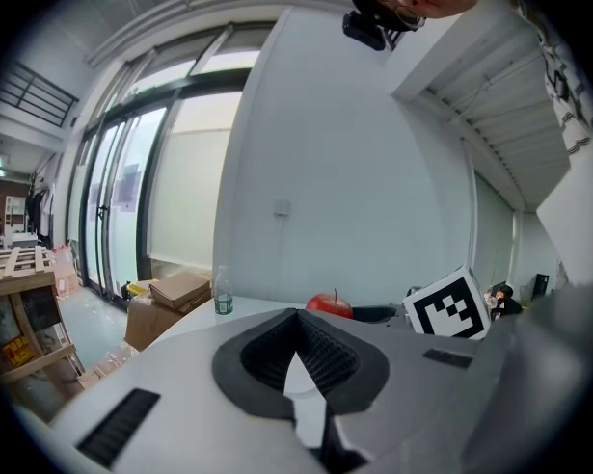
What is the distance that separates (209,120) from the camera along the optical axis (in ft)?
3.352

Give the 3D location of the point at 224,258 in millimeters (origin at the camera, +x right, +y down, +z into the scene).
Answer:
(-394, 119, 740)

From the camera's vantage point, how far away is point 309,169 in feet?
2.549

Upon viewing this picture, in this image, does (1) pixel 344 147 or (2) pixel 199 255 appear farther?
(2) pixel 199 255

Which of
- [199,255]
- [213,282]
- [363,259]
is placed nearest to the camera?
[213,282]

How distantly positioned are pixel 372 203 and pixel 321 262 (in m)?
0.467

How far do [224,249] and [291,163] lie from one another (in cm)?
60.5

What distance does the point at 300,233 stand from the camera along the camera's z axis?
781mm

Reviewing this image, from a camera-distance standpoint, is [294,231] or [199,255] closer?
[294,231]

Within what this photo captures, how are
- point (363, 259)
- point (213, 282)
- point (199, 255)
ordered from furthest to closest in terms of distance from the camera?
point (199, 255)
point (363, 259)
point (213, 282)

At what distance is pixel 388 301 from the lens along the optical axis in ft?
2.696

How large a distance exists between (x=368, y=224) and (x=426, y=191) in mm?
602

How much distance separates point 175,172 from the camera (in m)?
1.011

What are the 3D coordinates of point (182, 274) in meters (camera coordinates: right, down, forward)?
(-0.638, 0.209, 0.680)

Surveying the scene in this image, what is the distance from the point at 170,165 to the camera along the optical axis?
1.004 m

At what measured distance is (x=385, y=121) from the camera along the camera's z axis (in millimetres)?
807

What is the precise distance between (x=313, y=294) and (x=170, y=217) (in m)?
1.313

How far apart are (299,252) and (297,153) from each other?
56.5cm

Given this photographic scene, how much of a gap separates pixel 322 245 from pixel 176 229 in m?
1.184

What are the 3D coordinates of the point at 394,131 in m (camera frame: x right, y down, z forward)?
(0.723, -0.775, 0.815)

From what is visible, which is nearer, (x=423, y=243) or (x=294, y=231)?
(x=294, y=231)

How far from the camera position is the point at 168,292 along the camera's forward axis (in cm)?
49.4

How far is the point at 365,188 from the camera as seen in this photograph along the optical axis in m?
0.804
